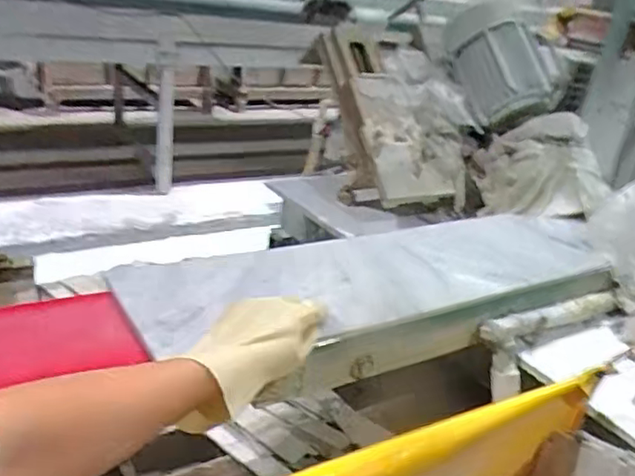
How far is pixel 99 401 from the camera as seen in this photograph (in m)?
0.384

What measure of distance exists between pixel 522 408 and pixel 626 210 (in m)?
0.461

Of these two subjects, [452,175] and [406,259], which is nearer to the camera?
[406,259]

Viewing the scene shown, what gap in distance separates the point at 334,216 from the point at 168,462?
0.523m

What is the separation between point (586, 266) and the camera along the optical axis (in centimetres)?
90.0

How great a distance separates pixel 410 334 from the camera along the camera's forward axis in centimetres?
67.4

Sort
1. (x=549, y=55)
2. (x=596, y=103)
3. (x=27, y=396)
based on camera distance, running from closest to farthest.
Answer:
(x=27, y=396) → (x=549, y=55) → (x=596, y=103)

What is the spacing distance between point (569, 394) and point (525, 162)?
591mm

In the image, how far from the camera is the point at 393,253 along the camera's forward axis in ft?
2.635

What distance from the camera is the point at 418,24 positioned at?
1.757 m

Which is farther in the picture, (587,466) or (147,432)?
(587,466)

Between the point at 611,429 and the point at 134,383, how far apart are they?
537mm

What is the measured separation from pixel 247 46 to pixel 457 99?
1.807 metres

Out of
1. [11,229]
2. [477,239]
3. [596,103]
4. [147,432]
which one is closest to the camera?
[147,432]

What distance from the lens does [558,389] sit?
1.945 ft

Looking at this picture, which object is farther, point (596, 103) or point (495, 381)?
point (596, 103)

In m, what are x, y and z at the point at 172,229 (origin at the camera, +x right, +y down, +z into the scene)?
(-0.656, -0.039, 2.710)

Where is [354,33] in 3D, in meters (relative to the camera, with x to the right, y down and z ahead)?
(0.087, -0.473, 1.386)

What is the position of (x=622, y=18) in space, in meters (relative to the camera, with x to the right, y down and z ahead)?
(0.858, -0.620, 1.688)

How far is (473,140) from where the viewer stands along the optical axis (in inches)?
48.70

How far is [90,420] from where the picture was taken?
1.232 feet

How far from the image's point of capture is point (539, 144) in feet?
3.554

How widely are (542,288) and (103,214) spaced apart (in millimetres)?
2268
